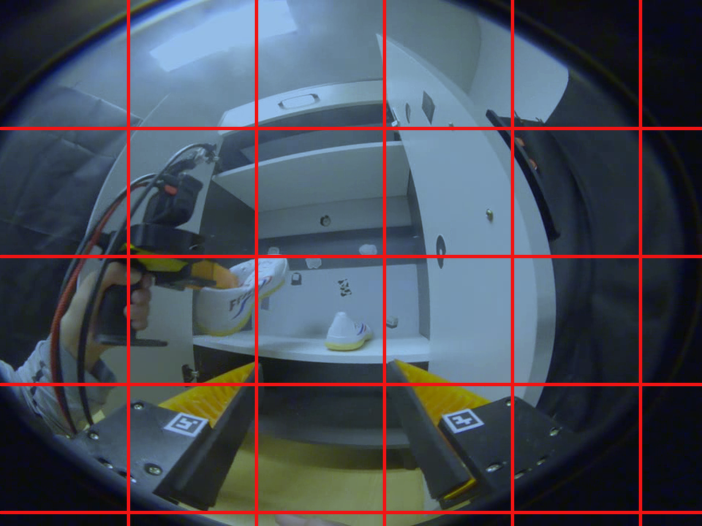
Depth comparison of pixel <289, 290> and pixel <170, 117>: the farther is pixel <289, 290>.
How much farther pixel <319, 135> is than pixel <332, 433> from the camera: 0.260 m.
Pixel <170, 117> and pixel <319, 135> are 0.416 m apart.
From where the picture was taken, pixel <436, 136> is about 0.215 m away.
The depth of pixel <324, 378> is 0.584 m.
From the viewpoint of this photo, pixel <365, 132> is 0.587 m away.
